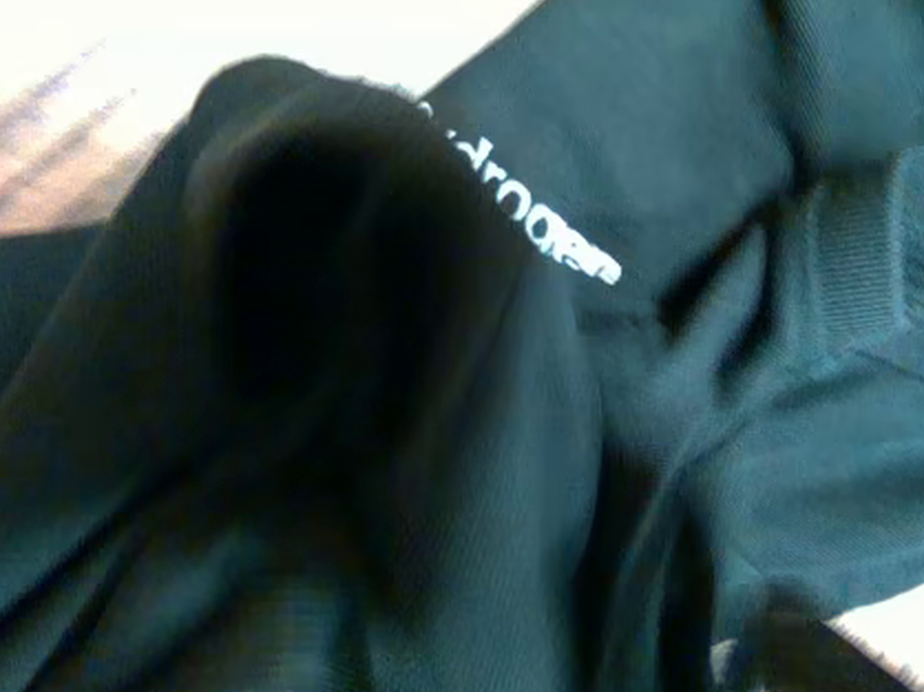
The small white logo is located 8.0 cm from the end effector's fingertips.
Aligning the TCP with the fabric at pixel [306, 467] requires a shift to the left.
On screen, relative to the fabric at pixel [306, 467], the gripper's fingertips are lower.
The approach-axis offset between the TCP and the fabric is 3.5 cm.
